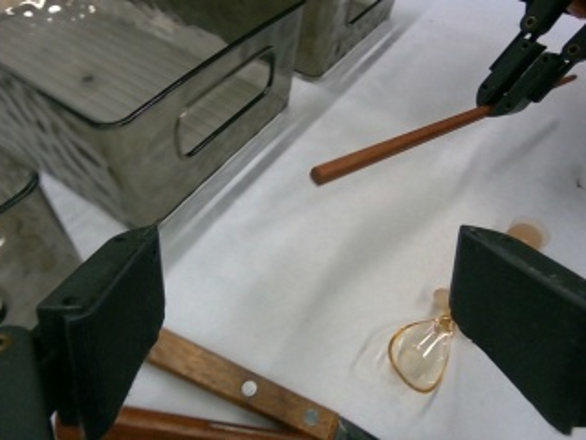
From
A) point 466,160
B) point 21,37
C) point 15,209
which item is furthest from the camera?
point 21,37

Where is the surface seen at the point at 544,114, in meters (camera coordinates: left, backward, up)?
(-0.199, -0.321, 0.083)

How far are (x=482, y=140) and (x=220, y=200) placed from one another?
0.20 m

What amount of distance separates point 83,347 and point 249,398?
0.367 ft

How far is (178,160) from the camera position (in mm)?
200

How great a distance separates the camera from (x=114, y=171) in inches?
6.82

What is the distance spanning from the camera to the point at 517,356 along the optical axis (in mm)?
80

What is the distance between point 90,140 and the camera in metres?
0.16

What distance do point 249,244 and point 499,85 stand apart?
6.50 inches

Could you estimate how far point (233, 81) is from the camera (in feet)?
0.97

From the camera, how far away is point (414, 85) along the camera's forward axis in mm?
325

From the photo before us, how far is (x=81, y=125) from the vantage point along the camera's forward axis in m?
0.16

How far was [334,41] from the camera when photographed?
29.8 cm

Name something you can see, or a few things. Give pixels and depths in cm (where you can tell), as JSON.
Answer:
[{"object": "clear plastic spoon", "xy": [422, 352]}, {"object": "wooden handles", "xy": [244, 389], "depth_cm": 16.0}, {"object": "chopstick", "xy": [390, 145], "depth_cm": 19.2}]

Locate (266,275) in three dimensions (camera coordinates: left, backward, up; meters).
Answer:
(0.014, -0.206, -0.029)

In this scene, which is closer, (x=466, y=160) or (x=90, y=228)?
(x=90, y=228)

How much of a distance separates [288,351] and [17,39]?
1.036 ft

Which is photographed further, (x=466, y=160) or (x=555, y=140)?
(x=555, y=140)
